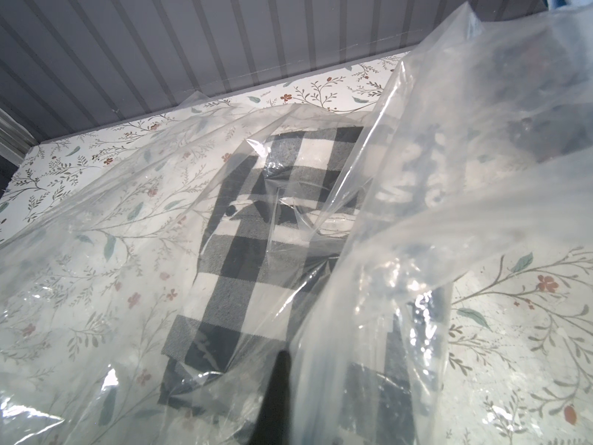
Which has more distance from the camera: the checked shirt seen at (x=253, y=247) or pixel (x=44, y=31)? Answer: Pixel (x=44, y=31)
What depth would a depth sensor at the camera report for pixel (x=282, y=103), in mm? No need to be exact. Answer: Around 406 millimetres
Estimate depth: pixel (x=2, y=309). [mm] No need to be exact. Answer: Around 293 millimetres
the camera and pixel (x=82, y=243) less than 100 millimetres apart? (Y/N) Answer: N
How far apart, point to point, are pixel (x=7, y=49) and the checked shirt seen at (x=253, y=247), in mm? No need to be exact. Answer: Around 492 millimetres
